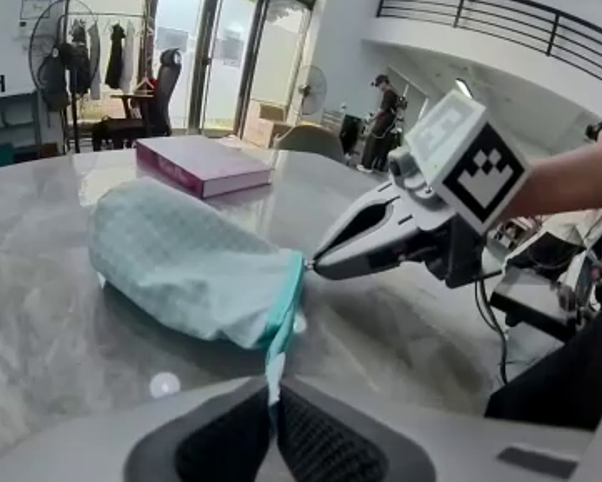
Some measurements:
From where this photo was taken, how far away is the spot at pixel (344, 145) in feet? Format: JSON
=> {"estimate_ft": 13.9}
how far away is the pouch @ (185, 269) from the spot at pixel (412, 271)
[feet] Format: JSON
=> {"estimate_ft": 1.0}
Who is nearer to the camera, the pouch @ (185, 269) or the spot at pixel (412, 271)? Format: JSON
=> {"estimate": "pouch @ (185, 269)"}
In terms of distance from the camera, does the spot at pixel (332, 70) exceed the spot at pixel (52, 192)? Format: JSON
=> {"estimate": true}
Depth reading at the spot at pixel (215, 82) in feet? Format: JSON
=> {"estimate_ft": 10.2}
